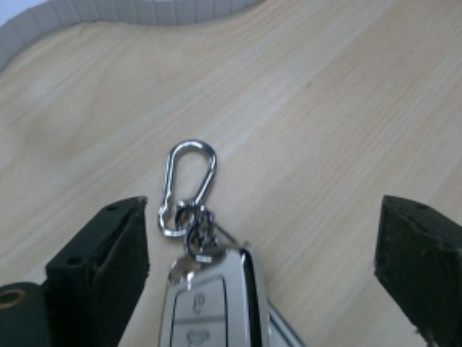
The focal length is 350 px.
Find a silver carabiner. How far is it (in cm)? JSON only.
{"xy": [191, 145], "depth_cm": 15.9}
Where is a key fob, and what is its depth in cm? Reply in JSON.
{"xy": [215, 338], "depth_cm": 11.1}
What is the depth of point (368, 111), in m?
0.173
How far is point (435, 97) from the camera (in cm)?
17.9
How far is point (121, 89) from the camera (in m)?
0.169
